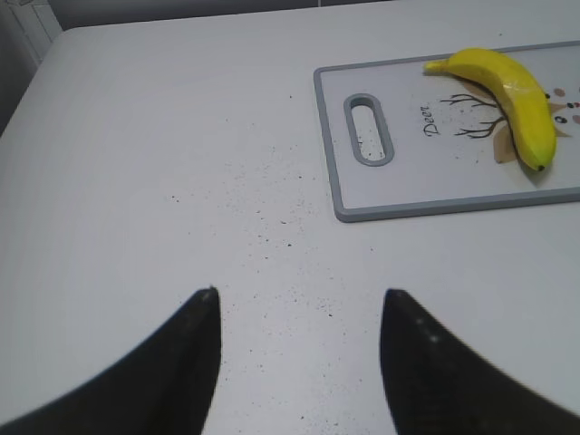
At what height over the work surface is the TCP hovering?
8.4 in
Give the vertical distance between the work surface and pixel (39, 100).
0.0 in
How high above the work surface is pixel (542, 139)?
1.4 in
